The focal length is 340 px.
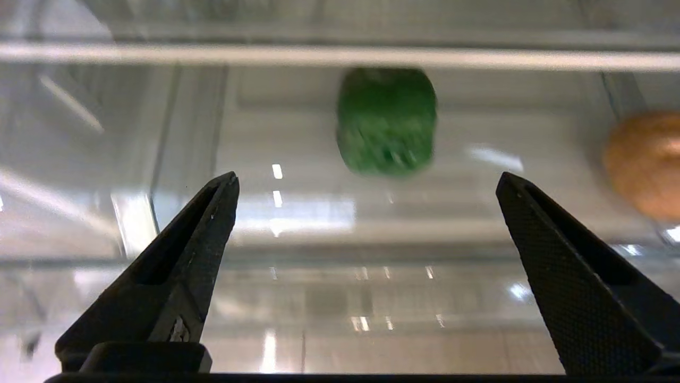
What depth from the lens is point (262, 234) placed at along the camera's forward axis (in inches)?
12.05

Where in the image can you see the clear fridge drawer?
(318, 52)

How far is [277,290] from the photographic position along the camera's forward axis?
307 mm

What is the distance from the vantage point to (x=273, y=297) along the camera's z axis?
307 millimetres

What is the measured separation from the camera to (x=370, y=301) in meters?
0.309

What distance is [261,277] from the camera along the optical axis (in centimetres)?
30.7

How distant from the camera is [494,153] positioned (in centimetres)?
29.3

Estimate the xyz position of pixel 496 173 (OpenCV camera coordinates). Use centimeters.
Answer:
(13.2, -1.6, 29.0)

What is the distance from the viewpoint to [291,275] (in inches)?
12.11

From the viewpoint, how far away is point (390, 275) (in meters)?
0.312

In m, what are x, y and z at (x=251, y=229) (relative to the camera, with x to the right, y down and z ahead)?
(-0.076, 0.031, 0.290)
